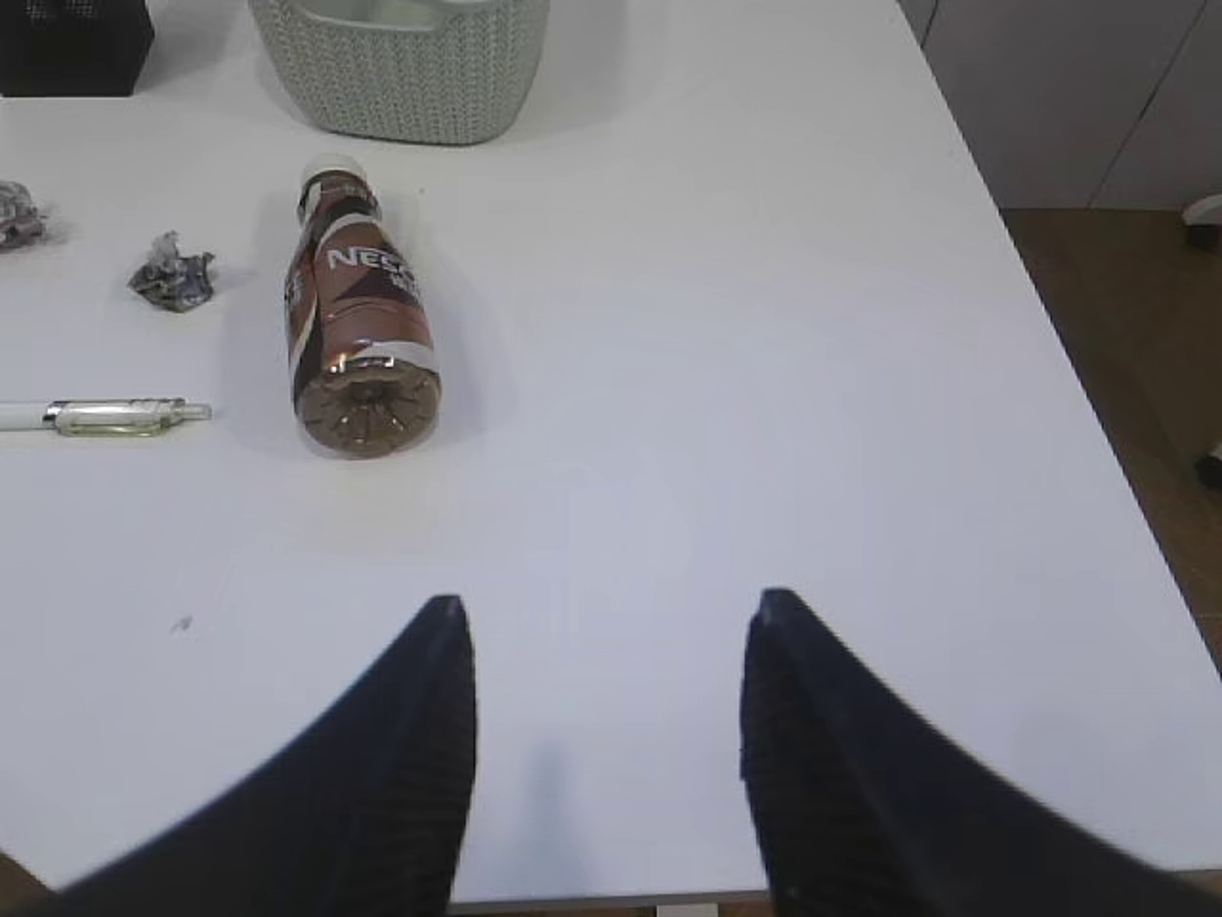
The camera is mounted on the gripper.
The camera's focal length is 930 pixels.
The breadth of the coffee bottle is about 5.3 centimetres.
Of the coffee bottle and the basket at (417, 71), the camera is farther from the basket.
